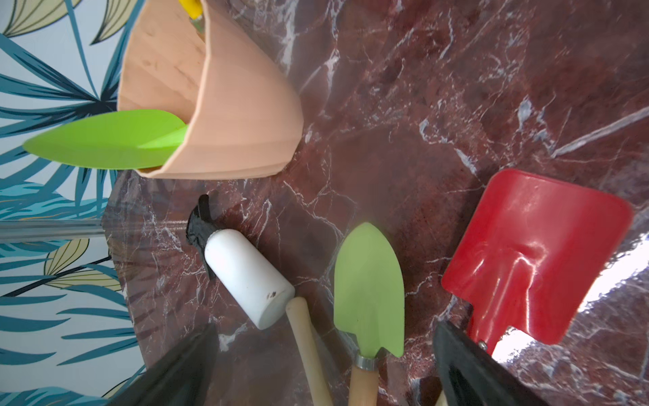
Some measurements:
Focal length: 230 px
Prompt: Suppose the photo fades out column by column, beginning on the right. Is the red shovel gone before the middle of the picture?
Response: Yes

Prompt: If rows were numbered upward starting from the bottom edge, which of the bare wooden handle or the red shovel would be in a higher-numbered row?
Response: The red shovel

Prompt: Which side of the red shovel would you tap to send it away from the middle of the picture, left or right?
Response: Left

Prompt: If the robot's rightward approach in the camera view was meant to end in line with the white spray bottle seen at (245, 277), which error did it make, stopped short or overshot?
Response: Overshot

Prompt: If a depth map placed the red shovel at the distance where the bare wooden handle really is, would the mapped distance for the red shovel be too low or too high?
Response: Too high

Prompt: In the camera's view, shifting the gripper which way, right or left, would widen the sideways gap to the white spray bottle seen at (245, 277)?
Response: Right

